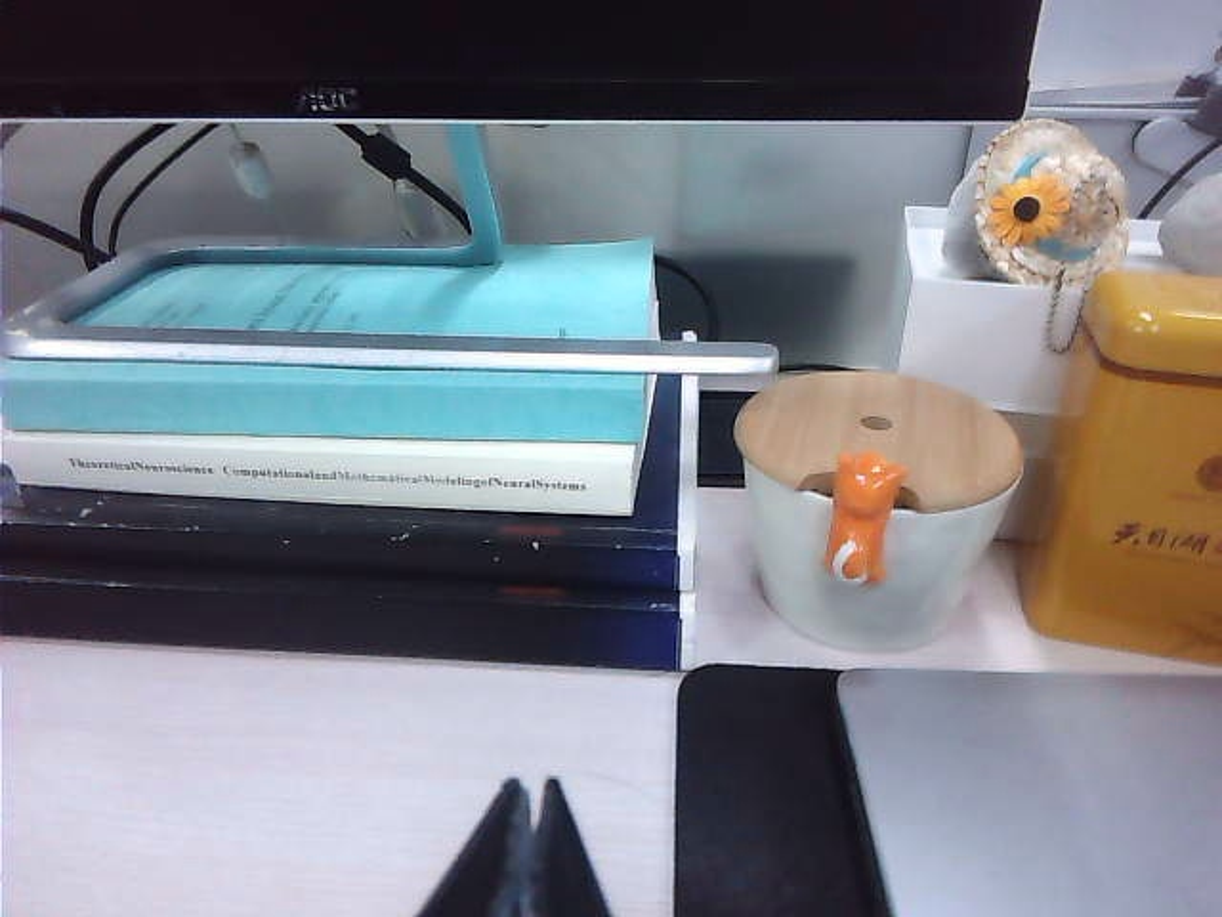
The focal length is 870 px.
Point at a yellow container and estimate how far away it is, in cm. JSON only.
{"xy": [1121, 572], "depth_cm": 32.3}
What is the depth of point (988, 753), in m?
0.267
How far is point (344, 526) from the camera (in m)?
0.333
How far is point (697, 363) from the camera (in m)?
0.333
